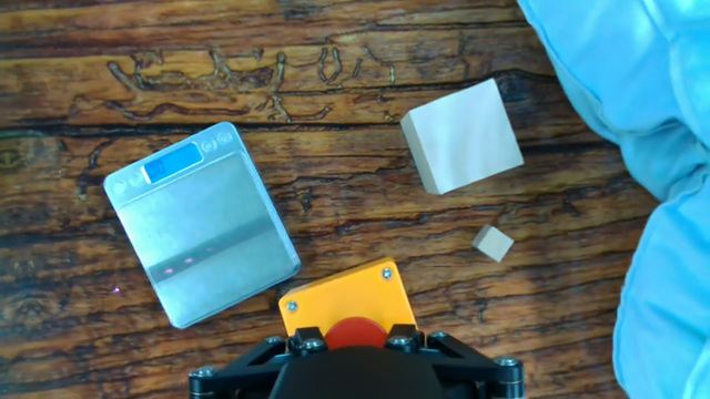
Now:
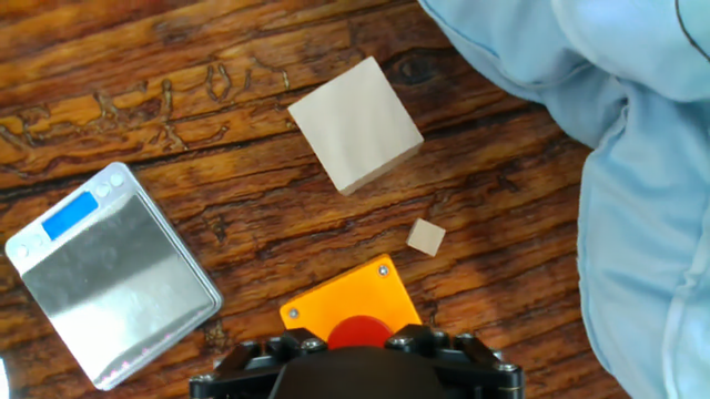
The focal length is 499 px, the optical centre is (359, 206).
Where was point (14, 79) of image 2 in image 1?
[133, 20]
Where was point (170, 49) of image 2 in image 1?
[290, 24]
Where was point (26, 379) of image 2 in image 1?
[101, 306]
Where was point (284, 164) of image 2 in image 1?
[375, 152]
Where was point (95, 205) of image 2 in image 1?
[199, 158]
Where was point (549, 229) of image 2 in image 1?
[597, 255]
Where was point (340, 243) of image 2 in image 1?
[412, 233]
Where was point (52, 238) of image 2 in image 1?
[152, 181]
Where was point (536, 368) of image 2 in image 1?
[560, 371]
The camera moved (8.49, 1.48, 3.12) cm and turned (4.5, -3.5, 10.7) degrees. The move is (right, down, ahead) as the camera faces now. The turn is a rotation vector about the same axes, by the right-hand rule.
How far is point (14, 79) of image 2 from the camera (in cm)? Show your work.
In image 1: (133, 20)
Lens distortion: small
With the camera's turn undone = (133, 20) rotated by (-4.5, 3.5, -10.7) degrees = (148, 107)
Disparity in x = 148 − 14 = 134 px
Pixels from centre = 148 − 359 = -211 px
Depth = (focal length × move right − pixels from centre × move ahead) ÷ disparity = (499 × 8.49 − (-211) × 3.12) ÷ 134 = (4236.51 − (-658.32)) ÷ 134 = 4894.83 ÷ 134 = 36.5 cm
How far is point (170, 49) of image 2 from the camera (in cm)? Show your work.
In image 1: (290, 24)
Lens distortion: small
With the camera's turn undone = (290, 24) rotated by (-4.5, 3.5, -10.7) degrees = (294, 81)
Disparity in x = 294 − 170 = 124 px
Pixels from centre = 294 − 359 = -65 px
Depth = (focal length × move right − pixels from centre × move ahead) ÷ disparity = (499 × 8.49 − (-65) × 3.12) ÷ 124 = (4236.51 − (-202.8)) ÷ 124 = 4439.31 ÷ 124 = 35.8 cm
